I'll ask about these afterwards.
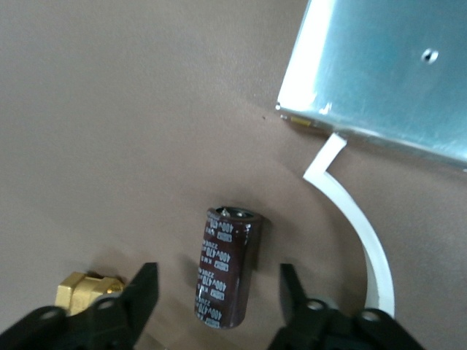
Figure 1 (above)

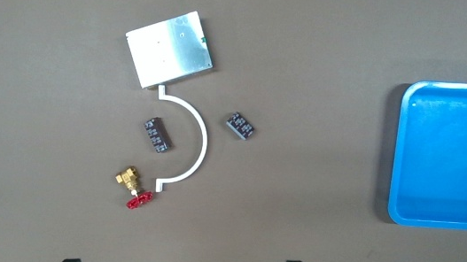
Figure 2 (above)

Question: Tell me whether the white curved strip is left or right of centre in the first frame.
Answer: right

